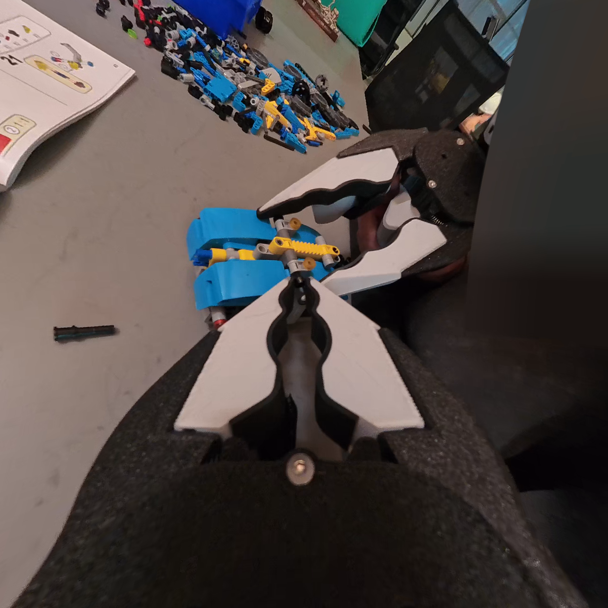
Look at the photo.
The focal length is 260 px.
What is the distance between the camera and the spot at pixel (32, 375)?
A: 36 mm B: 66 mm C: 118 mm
C
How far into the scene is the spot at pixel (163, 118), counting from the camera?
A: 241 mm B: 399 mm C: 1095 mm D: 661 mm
A
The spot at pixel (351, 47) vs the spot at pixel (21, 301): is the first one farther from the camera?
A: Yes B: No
A
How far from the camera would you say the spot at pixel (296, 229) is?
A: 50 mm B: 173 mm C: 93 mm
B
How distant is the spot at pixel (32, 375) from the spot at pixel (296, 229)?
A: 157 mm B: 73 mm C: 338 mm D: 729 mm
A
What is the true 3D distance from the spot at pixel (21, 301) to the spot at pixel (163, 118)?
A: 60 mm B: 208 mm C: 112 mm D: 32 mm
B
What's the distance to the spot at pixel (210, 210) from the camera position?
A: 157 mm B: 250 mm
A
